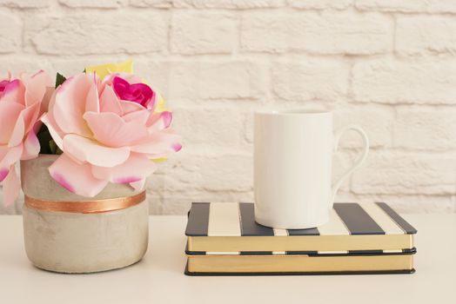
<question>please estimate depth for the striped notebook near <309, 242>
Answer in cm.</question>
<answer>76.7 centimeters</answer>
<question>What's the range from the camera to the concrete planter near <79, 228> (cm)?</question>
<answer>75.6 centimeters</answer>
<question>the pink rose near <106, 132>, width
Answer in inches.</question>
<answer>4.0 inches</answer>
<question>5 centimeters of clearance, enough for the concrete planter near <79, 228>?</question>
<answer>nope</answer>
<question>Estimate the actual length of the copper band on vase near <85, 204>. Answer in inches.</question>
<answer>4.2 inches</answer>
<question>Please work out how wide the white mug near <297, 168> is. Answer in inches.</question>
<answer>3.5 inches</answer>
